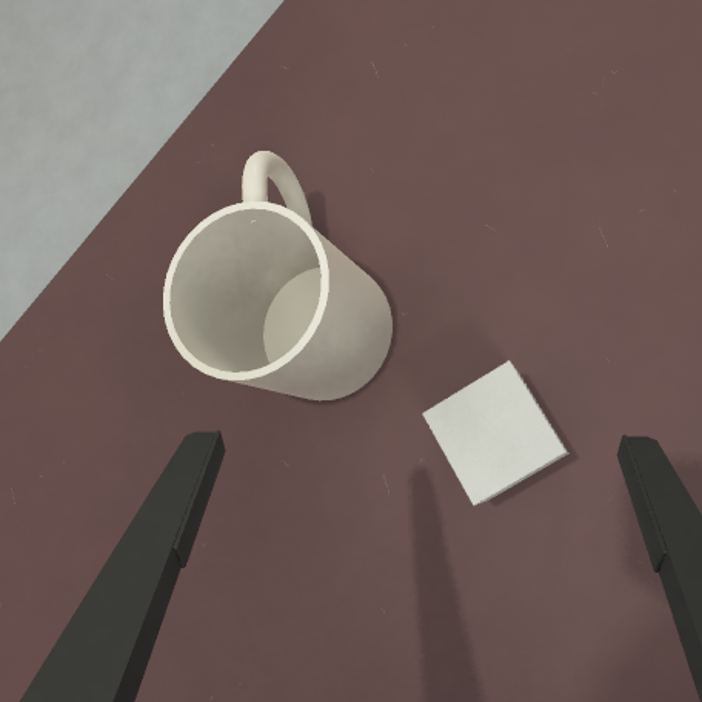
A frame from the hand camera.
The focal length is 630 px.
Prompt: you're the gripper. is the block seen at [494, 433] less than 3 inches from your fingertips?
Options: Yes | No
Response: No

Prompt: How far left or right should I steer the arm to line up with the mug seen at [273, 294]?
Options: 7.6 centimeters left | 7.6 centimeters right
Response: 7.6 centimeters left

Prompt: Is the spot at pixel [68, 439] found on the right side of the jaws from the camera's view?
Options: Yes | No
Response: No

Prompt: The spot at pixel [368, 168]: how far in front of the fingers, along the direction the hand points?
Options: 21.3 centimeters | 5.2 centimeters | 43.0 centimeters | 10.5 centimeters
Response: 21.3 centimeters

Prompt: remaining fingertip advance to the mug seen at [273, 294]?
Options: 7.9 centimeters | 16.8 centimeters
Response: 16.8 centimeters

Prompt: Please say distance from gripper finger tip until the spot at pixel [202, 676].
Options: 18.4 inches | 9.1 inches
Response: 9.1 inches

